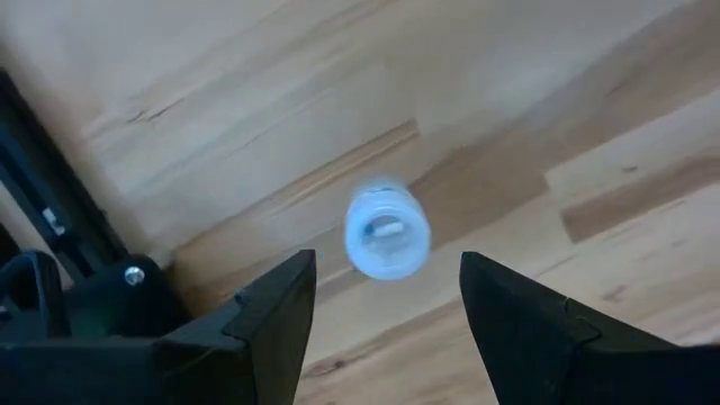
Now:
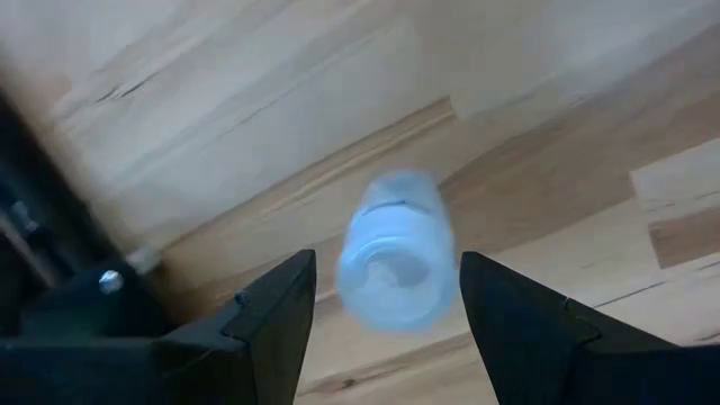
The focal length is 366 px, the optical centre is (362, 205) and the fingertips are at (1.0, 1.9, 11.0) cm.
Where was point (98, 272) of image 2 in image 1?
[119, 269]
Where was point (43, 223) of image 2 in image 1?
[70, 227]
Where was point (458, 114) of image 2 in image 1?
[421, 132]
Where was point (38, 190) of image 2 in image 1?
[66, 198]
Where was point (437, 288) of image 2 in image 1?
[416, 258]
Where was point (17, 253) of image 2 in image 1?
[45, 255]
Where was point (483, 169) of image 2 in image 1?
[440, 174]
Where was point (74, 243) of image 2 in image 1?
[97, 244]
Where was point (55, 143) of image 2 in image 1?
[81, 158]
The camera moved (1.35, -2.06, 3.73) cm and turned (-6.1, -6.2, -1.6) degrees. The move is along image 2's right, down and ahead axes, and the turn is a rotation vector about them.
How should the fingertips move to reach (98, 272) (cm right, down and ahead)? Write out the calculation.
Match in image 1: (119, 269)
Lens distortion: small
Corrected for the turn = (119, 269) rotated by (6.1, 6.2, 1.6) degrees = (174, 221)
Shift in x = 174 - 98 = 76 px
Pixels from centre = 174 - 362 = -188 px
Depth = (focal length · move right - pixels from centre · move ahead) / shift = (366 · 1.35 - (-188) · 3.73) / 76 = (494.1 - (-701.24)) / 76 = 1195.34 / 76 = 15.7 cm
Right of the camera ≈ -11.5 cm
Down from the camera ≈ 3.0 cm
From the fingertips = (right, down, depth) - fingertips = (-11.5, 3.0, 15.7) - (1.0, 1.9, 11.0) = (-12.5, 1.1, 4.7) cm
Between the fingers? no
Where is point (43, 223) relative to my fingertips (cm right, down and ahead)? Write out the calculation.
Match in image 1: (70, 227)
Lens distortion: small
Corrected for the turn = (70, 227) rotated by (6.1, 6.2, 1.6) degrees = (130, 181)
Shift in x = 130 - 43 = 87 px
Pixels from centre = 130 - 362 = -232 px
Depth = (focal length · move right - pixels from centre · move ahead) / shift = (366 · 1.35 - (-232) · 3.73) / 87 = (494.1 - (-865.36)) / 87 = 1359.46 / 87 = 15.6 cm
Right of the camera ≈ -13.8 cm
Down from the camera ≈ 0.8 cm
From the fingertips = (right, down, depth) - fingertips = (-13.8, 0.8, 15.6) - (1.0, 1.9, 11.0) = (-14.8, -1.1, 4.6) cm
Between the fingers? no
